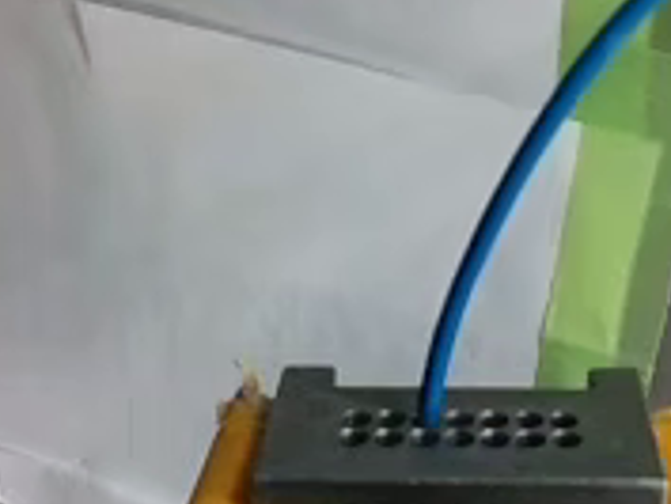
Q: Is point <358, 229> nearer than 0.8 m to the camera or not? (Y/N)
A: Y
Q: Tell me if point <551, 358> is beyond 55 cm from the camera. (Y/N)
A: N
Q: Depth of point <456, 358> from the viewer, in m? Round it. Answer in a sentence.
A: The z-distance from the camera to point <456, 358> is 0.42 m.
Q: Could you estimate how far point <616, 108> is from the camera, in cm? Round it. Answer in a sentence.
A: The distance between the lens and point <616, 108> is 35 cm.
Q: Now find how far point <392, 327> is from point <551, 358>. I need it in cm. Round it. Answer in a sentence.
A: The segment joining point <551, 358> and point <392, 327> has a length of 6 cm.
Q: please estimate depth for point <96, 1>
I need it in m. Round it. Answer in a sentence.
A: Point <96, 1> sits 0.42 m from the camera.
